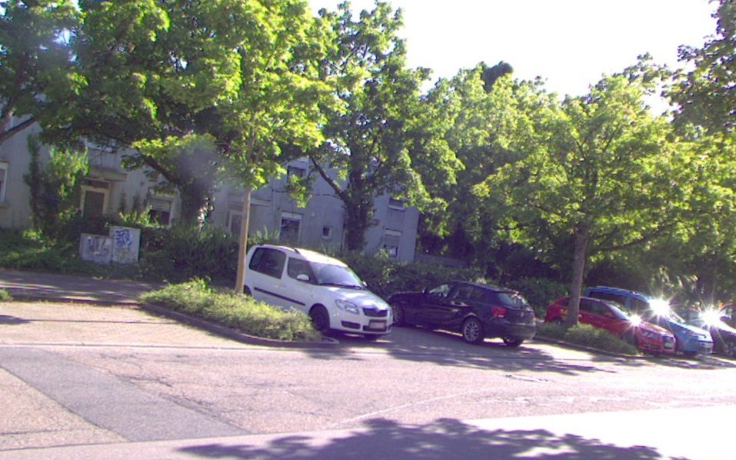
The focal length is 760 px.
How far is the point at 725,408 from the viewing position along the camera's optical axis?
12.3 metres

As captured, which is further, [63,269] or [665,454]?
[63,269]

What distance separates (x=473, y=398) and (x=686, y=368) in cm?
1321

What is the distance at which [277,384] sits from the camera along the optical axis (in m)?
9.08

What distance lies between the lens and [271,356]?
1173 cm

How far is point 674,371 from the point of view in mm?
18710

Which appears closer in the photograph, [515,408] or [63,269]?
[515,408]

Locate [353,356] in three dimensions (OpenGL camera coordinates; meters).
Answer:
(-0.26, -2.13, -13.18)

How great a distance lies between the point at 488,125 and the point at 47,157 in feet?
57.7

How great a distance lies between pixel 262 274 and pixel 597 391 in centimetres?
765

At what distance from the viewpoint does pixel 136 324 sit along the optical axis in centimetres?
1324

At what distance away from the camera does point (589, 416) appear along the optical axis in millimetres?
9430

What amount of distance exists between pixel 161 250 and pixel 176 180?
5.38m

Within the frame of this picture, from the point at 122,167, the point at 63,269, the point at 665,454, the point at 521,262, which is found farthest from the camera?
the point at 521,262

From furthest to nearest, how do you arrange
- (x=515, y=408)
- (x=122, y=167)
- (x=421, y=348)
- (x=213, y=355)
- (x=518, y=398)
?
(x=122, y=167), (x=421, y=348), (x=213, y=355), (x=518, y=398), (x=515, y=408)

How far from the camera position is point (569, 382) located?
13.0 m

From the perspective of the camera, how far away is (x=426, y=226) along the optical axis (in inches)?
1980

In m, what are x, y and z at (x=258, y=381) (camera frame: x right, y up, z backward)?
(-1.32, -1.76, -9.08)

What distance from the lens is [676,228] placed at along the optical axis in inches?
1551

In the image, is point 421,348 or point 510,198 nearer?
point 421,348

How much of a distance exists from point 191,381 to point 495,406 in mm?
3689

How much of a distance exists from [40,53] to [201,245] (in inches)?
252

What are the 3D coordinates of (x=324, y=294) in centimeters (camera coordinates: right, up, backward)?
(-85, -123, -1504)
